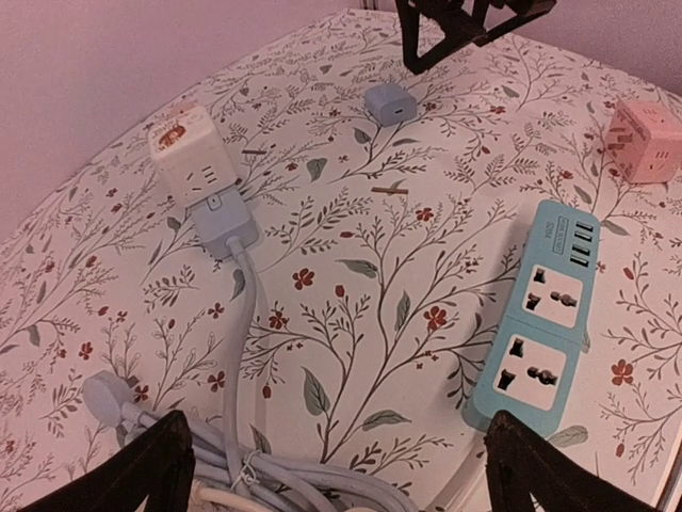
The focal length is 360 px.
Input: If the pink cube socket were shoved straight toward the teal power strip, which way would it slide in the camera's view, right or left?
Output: left
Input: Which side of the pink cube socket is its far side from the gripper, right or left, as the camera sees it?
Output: right
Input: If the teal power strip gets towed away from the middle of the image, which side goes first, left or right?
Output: right
